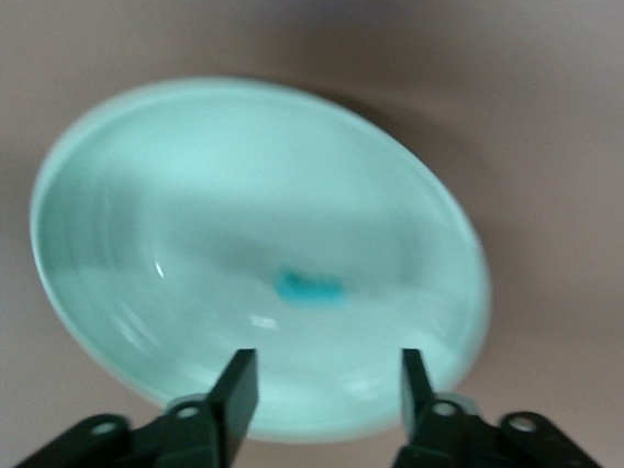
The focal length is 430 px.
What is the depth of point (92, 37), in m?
0.163
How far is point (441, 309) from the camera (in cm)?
20.1
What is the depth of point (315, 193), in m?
0.187
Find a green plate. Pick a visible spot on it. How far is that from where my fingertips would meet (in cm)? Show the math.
Where the fingertips would meet: at (328, 370), depth ≈ 16.4 cm
Green plate: at (132, 160), depth ≈ 17.6 cm
Ahead = object depth - fingertip depth = 17.6 - 16.4 = 1.2 cm
Right of the fingertips ≈ -8.2 cm
Down from the fingertips ≈ -8.2 cm
Total distance = √(ahead² + right² + down²) = √(1.2² + (-8.2)² + (-8.2)²) = 11.7 cm
